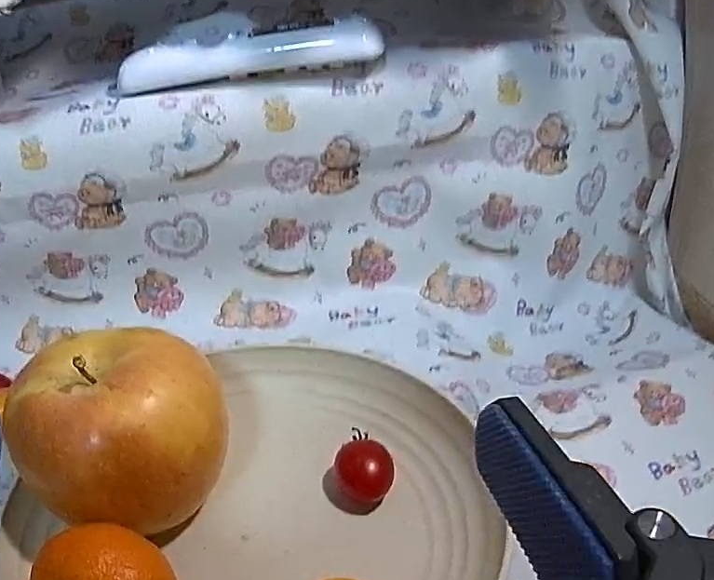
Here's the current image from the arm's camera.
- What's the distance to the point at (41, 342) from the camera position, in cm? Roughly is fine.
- 32 centimeters
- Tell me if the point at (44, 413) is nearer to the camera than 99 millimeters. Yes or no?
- No
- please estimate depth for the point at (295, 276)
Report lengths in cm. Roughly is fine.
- 35 centimeters
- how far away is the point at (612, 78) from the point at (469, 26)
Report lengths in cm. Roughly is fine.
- 10 centimeters
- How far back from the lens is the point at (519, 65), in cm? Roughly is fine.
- 30 centimeters
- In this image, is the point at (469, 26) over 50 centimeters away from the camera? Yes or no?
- No
